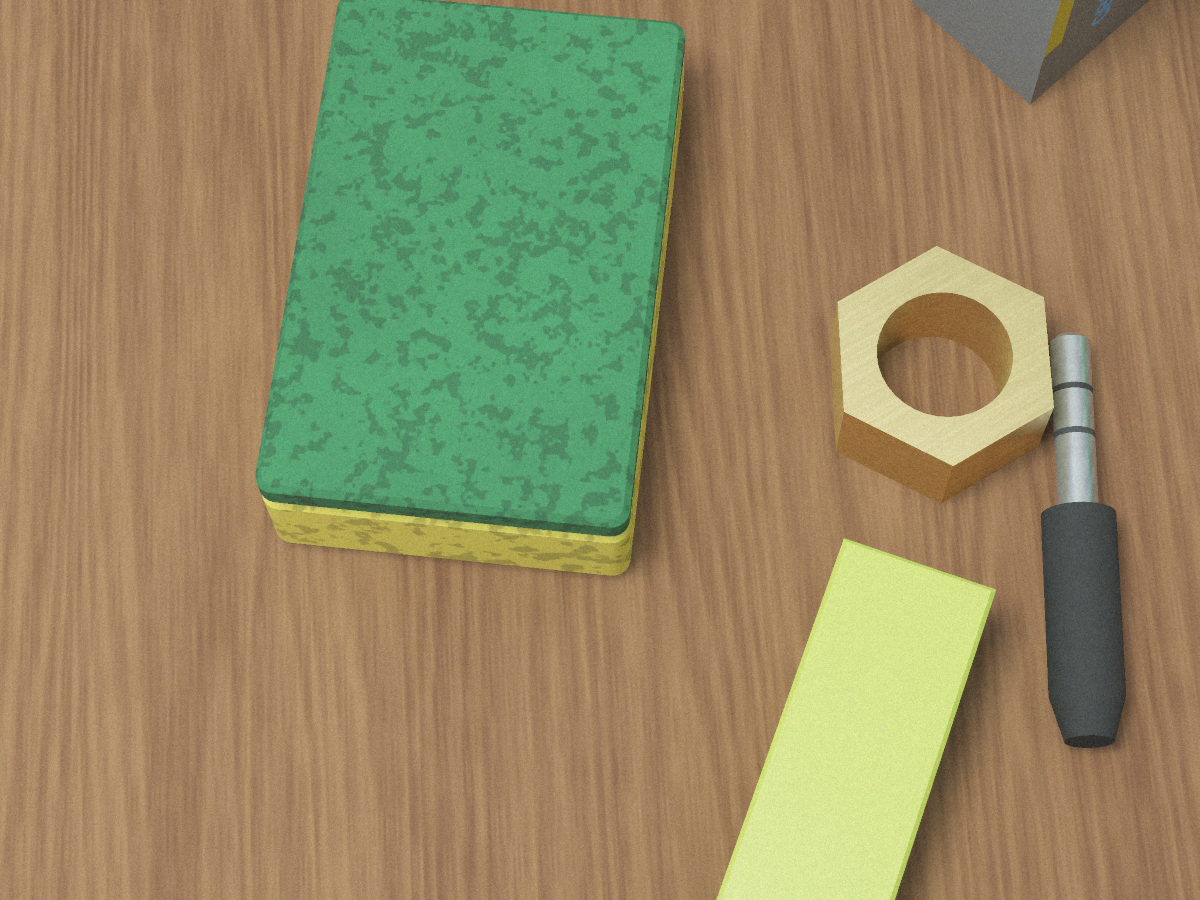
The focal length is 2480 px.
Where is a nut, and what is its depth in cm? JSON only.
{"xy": [965, 319], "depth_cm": 39.4}
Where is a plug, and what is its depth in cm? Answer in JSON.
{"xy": [1081, 565], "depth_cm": 37.6}
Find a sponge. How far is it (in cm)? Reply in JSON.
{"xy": [476, 286], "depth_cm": 37.9}
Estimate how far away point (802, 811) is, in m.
0.35
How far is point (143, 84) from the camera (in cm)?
42.2
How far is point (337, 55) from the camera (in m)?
0.39
